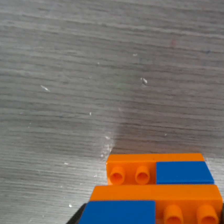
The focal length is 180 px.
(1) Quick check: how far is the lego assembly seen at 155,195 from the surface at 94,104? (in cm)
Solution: A string stretched from the lego assembly seen at 155,195 to the surface at 94,104 would measure 6.5 centimetres.
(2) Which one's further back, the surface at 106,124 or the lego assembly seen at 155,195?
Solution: Of the surface at 106,124 and the lego assembly seen at 155,195, the more remote from the camera is the surface at 106,124.
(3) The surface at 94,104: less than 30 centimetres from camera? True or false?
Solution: true
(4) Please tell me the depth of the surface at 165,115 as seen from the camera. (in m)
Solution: The distance between the lens and the surface at 165,115 is 0.108 metres.
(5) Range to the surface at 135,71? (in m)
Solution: Looking through the camera, the surface at 135,71 is about 0.106 metres away.
